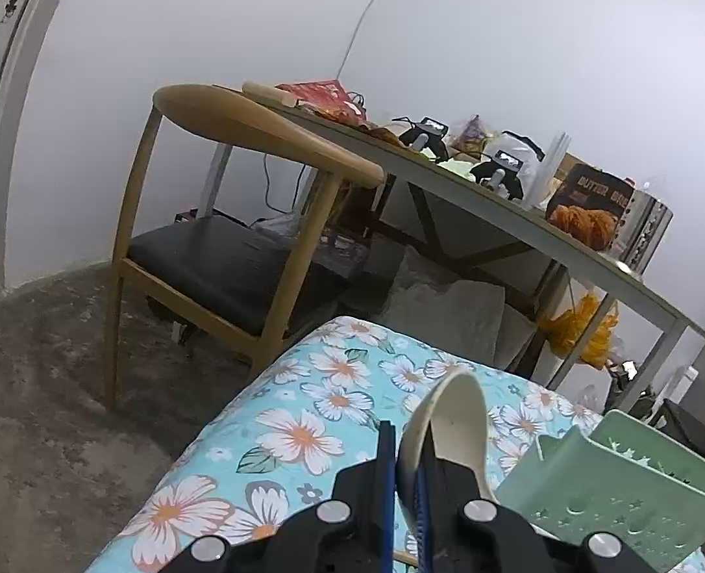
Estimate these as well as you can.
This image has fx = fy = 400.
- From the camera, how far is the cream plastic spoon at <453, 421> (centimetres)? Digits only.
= 13
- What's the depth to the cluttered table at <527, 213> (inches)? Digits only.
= 25
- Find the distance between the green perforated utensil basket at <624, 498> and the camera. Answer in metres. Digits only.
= 0.18
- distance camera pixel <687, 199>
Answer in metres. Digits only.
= 1.49
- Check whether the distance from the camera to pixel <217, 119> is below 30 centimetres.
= No.
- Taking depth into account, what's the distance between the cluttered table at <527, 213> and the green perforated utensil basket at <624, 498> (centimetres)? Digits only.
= 55
